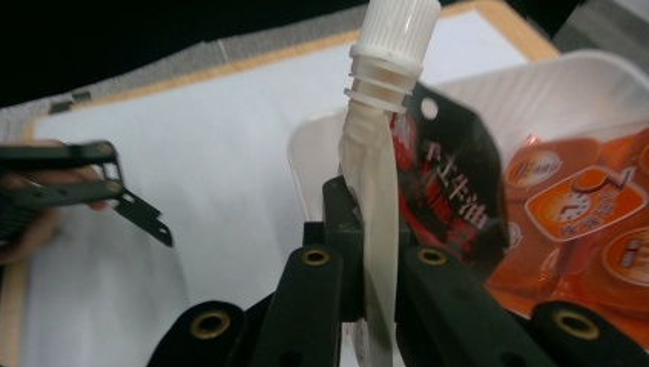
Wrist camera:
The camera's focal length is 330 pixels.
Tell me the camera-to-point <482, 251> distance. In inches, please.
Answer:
4.9
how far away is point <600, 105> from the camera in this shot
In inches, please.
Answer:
9.6
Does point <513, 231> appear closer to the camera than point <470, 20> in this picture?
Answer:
Yes.
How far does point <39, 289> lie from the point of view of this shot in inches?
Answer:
9.7
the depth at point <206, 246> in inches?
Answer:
10.3
